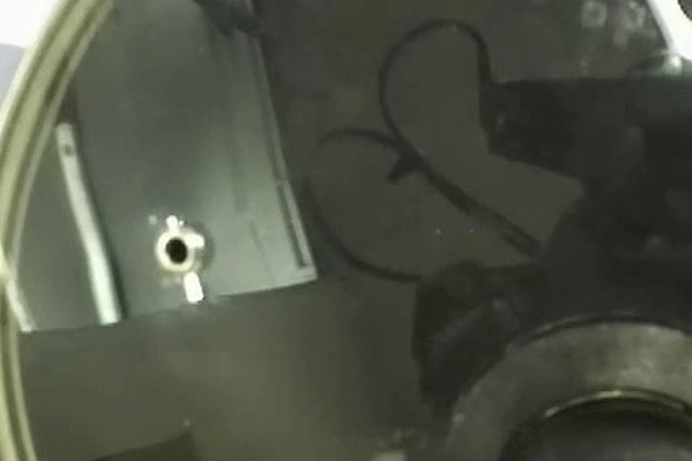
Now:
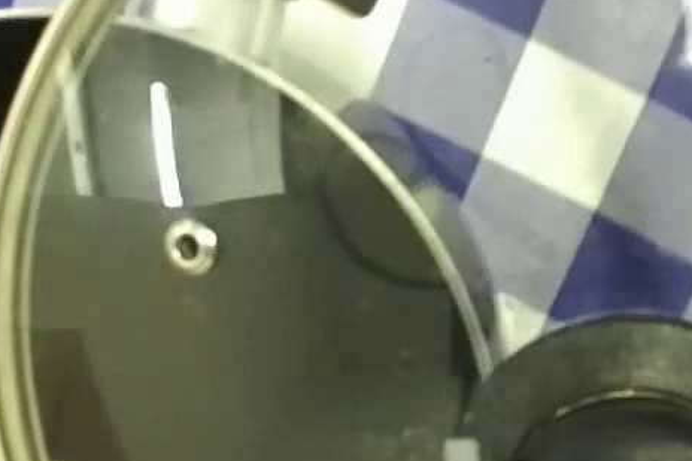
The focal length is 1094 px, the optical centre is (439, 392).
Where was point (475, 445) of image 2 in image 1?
moved
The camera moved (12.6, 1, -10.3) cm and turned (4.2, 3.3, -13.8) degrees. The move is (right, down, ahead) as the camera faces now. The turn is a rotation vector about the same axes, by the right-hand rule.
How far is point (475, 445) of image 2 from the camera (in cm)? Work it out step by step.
Same point in image 1: it moved, so can't triangulate
Depth by eye ≈ 16.4 cm
